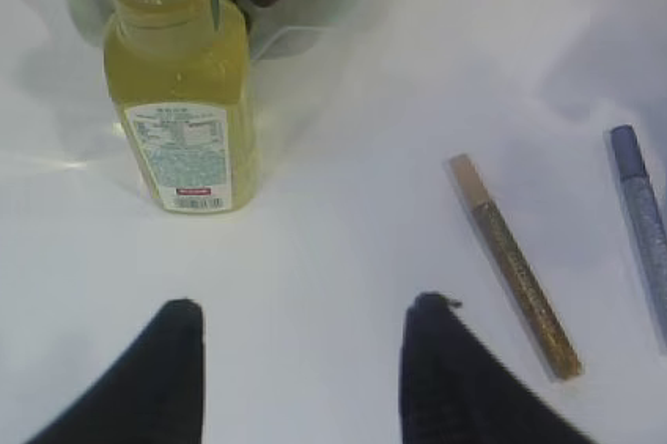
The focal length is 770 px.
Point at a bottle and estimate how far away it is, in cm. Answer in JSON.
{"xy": [178, 46], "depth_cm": 30.5}
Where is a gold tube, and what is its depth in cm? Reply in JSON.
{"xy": [548, 331], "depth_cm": 39.5}
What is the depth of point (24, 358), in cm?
39.9
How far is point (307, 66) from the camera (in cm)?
47.9
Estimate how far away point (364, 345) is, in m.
0.40
